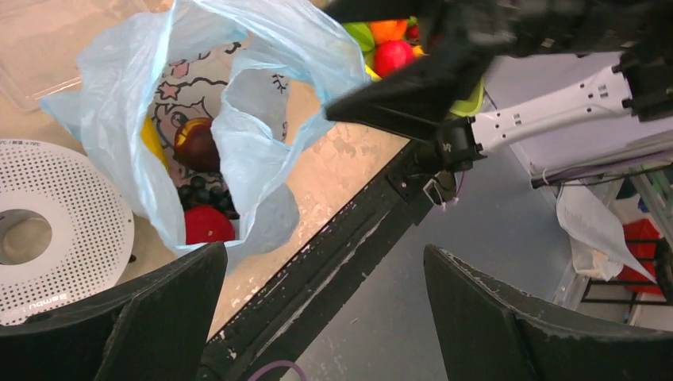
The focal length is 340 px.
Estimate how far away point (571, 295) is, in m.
0.83
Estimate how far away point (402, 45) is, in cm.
62.1
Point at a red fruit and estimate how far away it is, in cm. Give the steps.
Location: (394, 55)
Edges: (374, 65), (410, 46)
Span in pixels = sqrt((410 - 374)^2 + (65 - 46)^2) = 41 px
Actual span: about 7.3 cm
Depth = focal length * actual span / span in pixels = 340 * 7.3 / 41 = 60.5 cm
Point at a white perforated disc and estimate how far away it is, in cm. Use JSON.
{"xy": [52, 182], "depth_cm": 34.9}
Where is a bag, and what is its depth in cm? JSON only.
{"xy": [302, 48], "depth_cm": 23.1}
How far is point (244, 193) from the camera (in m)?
0.24
